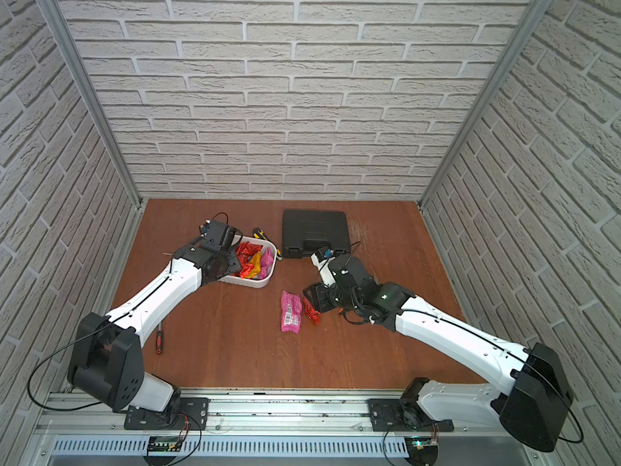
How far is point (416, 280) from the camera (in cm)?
100.8
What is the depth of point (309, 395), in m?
0.80
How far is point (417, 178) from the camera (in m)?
1.18
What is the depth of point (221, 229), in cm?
66.7
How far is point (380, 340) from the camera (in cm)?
88.0
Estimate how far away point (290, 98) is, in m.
0.94
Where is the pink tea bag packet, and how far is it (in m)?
(291, 303), 0.912 m
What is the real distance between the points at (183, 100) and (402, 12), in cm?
64.8
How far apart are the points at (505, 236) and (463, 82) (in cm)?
46.5
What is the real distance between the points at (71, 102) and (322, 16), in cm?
72.2
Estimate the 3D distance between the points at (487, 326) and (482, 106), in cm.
66.9
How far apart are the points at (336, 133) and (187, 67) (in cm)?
51.9
